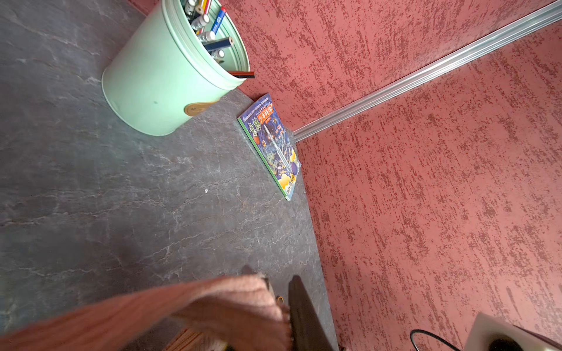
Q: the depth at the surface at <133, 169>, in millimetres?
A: 251 millimetres
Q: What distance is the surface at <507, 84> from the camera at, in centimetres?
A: 55.0 centimetres
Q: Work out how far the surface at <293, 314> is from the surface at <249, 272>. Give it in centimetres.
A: 33.0 centimetres
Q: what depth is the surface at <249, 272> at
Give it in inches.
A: 14.6 inches
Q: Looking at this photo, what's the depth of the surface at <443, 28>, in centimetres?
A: 50.9 centimetres
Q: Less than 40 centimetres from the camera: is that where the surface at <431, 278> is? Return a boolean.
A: false
